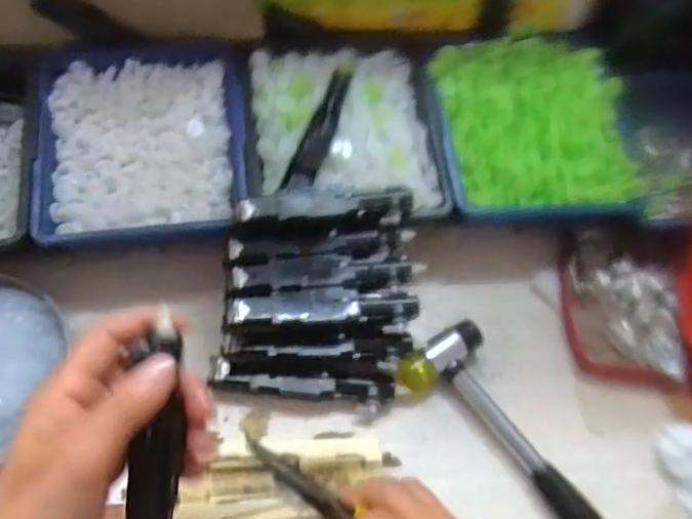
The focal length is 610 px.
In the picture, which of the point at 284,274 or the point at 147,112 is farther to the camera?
the point at 147,112

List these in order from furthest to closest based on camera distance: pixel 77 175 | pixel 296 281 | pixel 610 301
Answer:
pixel 610 301 > pixel 77 175 > pixel 296 281

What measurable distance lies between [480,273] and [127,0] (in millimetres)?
340

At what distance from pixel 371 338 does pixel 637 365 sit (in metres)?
0.199

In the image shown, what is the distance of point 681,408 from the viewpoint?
42.6 centimetres

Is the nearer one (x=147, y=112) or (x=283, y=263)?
(x=283, y=263)

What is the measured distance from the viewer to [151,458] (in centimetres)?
28.1

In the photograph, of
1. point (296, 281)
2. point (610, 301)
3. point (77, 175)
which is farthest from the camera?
point (610, 301)

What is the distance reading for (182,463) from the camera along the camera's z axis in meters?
0.292

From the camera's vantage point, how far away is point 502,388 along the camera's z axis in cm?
42.9

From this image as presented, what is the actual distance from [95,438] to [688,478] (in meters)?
0.357

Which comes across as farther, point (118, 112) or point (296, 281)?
point (118, 112)

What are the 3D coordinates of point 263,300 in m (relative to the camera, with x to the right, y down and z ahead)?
(-0.052, 0.025, 0.380)

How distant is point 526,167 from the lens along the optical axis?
1.542 ft

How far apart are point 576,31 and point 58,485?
0.488 meters

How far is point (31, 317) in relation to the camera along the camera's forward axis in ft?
1.314

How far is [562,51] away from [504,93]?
0.059m

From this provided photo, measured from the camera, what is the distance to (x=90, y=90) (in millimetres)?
450

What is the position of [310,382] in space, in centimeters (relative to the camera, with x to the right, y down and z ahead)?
(-2.3, 7.9, 39.2)

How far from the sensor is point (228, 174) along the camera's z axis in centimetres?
43.7

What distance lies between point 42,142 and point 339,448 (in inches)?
11.76

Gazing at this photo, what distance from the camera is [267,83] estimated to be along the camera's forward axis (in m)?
0.471

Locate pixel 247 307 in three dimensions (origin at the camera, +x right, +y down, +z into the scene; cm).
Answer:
(-6.1, 3.0, 37.6)
